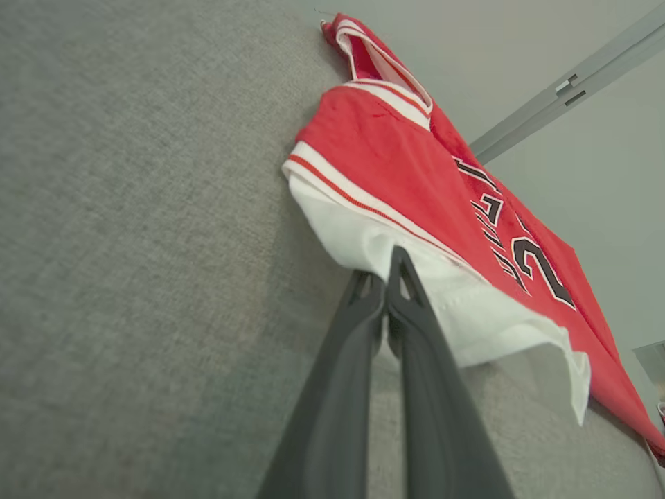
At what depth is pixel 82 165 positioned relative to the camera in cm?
9.5

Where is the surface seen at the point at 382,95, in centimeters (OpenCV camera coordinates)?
(2.8, -8.9, 19.0)

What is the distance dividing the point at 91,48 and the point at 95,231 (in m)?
0.066

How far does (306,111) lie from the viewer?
17.2 centimetres

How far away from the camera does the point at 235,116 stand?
0.453 ft

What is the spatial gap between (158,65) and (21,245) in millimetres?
80

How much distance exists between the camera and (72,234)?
88 millimetres

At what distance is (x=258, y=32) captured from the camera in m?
0.178

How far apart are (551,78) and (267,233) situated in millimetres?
574

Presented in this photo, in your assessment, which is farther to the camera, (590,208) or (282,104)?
(590,208)

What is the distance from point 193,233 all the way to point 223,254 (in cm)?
1.0

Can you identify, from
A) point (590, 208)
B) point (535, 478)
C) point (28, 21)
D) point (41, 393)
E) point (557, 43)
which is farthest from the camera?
point (590, 208)

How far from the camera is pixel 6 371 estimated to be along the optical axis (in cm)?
7.1

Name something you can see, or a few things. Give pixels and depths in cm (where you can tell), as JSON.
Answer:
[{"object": "white sleeve", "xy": [460, 301]}, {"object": "jersey", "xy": [411, 166], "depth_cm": 17.4}]

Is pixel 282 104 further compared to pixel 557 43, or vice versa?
pixel 557 43

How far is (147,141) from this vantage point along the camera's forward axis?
110 mm

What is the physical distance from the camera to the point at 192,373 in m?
0.091

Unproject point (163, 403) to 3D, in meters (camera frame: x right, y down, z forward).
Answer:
(-0.040, 0.036, 0.084)
